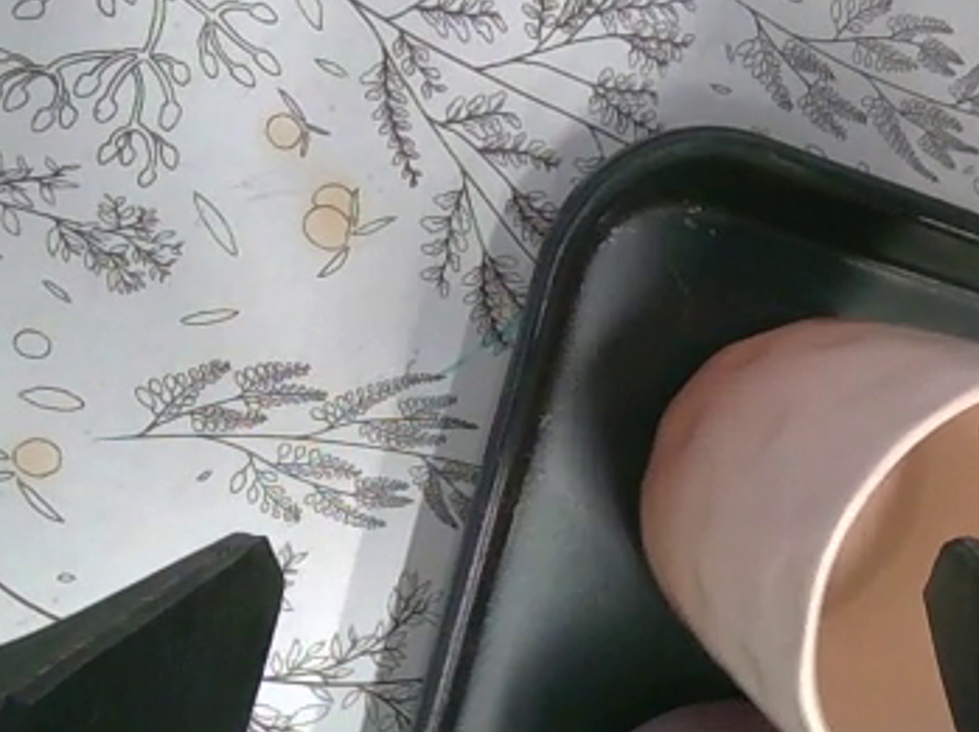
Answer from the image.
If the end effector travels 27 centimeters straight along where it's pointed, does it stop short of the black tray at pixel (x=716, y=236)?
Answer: No
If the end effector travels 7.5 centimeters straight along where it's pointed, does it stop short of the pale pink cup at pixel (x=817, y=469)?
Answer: No
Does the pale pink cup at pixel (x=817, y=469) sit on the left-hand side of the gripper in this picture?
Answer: No
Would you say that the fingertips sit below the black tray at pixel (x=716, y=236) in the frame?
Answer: Yes
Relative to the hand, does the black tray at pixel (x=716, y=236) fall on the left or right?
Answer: right
